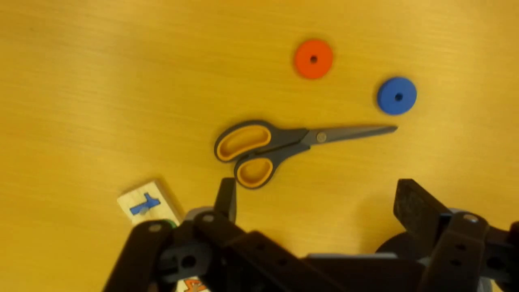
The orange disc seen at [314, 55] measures 4 cm across.
